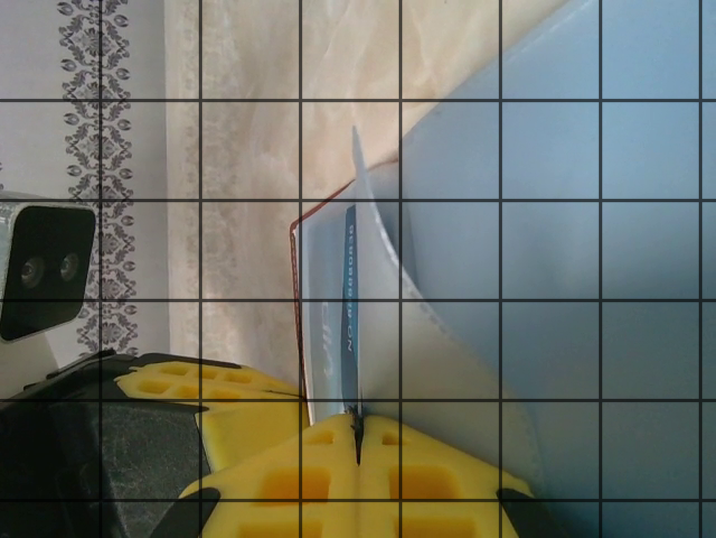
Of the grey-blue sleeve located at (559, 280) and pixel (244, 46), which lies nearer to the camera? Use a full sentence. Measured from the camera, the closer of the grey-blue sleeve located at (559, 280) and pixel (244, 46) is the grey-blue sleeve located at (559, 280).
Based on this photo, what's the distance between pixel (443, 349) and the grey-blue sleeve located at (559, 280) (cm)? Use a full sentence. Taking depth into account, pixel (443, 349) and the grey-blue sleeve located at (559, 280) are 2.4 centimeters apart.
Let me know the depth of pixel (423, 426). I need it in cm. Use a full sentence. The distance between the lens and pixel (423, 426) is 7.9 centimeters.
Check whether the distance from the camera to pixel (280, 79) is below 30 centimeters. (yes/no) Yes.
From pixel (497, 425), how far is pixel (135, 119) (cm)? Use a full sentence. The real-world distance between pixel (497, 425) and pixel (135, 119) is approximately 60.4 centimeters.
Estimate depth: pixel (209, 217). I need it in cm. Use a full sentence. The z-distance from the camera to pixel (209, 217) is 30.7 centimeters.
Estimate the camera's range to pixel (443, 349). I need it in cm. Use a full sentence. Pixel (443, 349) sits 7.6 centimeters from the camera.
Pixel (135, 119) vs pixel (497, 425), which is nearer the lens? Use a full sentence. Comparing pixel (135, 119) with pixel (497, 425), the nearer to the camera is pixel (497, 425).
